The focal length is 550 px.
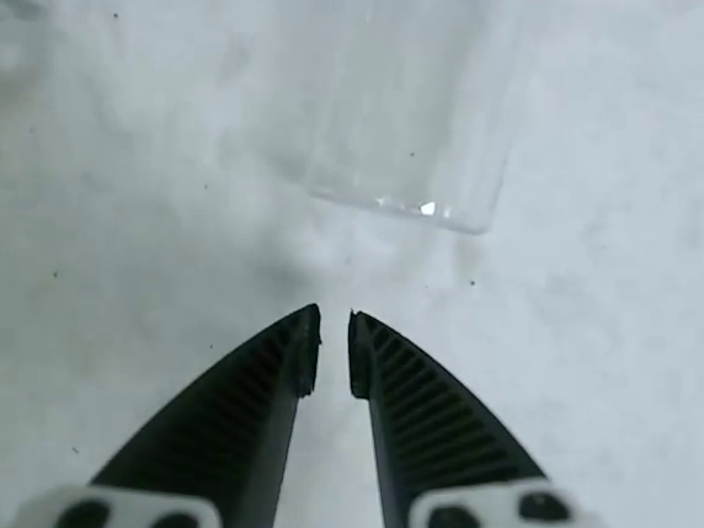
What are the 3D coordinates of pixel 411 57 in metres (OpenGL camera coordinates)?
(0.016, 0.054, -0.145)

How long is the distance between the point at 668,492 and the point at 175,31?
186 millimetres

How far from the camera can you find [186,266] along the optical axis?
0.492ft

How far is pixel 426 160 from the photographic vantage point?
148mm

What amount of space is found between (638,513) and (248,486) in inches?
5.10

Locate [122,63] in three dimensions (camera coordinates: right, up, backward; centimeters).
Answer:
(-5.9, 5.1, -14.4)

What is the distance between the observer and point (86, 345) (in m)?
0.151

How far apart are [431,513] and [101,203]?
0.382ft

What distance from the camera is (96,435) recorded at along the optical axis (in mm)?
153

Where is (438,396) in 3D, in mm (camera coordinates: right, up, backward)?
(17, -25, -105)

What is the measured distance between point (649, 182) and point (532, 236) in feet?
0.114

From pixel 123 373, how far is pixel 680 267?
15.5 centimetres

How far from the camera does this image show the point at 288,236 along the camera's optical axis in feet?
0.490

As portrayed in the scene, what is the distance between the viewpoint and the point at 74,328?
5.94 inches

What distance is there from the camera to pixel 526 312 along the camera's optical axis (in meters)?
0.153

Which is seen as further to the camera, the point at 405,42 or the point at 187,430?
the point at 405,42

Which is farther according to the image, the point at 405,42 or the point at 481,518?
the point at 405,42

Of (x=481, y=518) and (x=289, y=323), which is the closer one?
(x=481, y=518)

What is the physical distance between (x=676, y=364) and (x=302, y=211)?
0.372 feet

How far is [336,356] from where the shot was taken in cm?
15.3

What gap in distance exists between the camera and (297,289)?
15.1 centimetres
